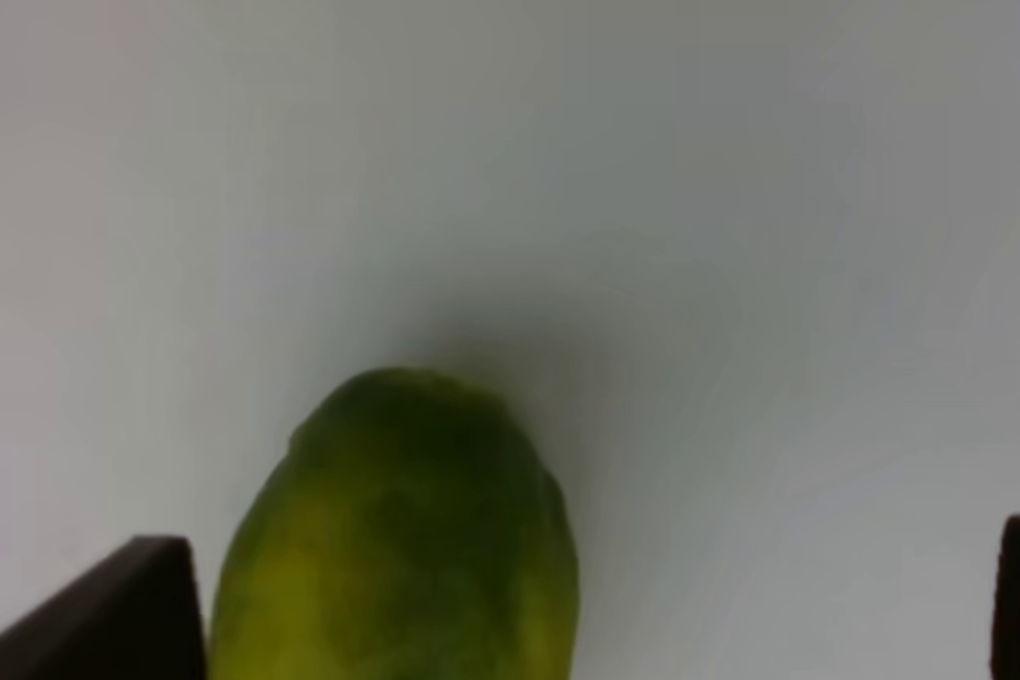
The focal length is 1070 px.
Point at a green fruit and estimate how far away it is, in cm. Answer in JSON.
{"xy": [397, 590], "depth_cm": 16.5}
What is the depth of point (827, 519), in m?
0.219
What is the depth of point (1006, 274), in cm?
21.3
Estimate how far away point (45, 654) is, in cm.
9.1
